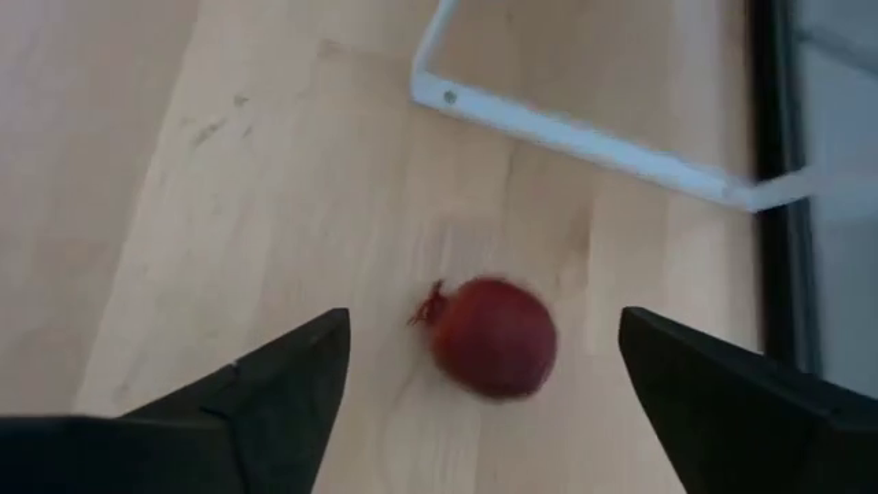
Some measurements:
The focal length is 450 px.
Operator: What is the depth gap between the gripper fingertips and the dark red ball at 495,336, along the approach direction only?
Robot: Around 1.2in forward.
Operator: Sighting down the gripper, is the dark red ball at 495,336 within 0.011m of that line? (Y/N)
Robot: N
